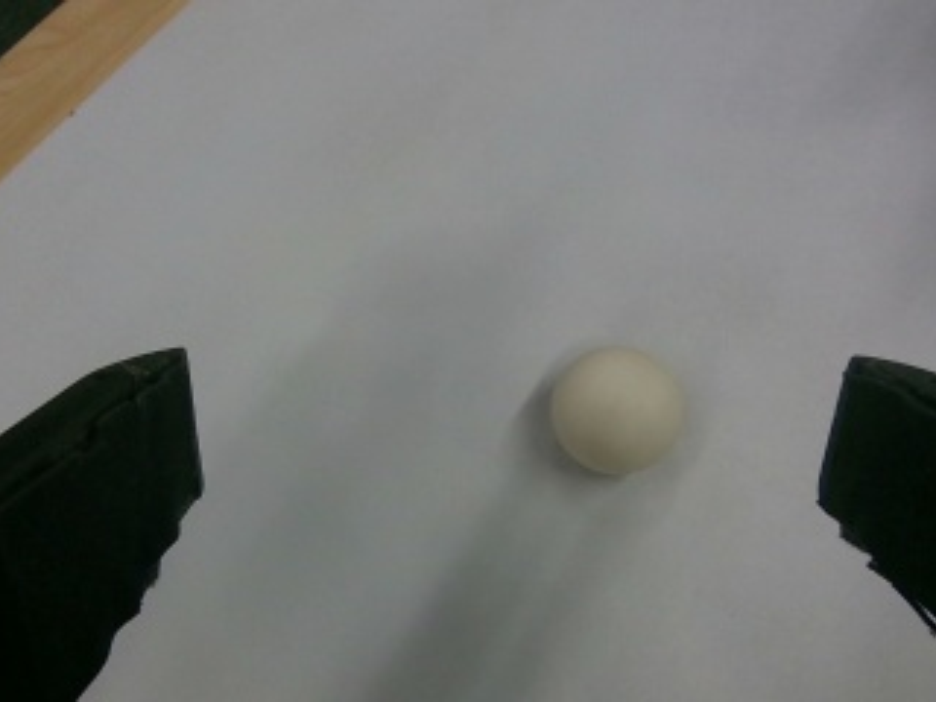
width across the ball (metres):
0.040
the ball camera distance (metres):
0.184
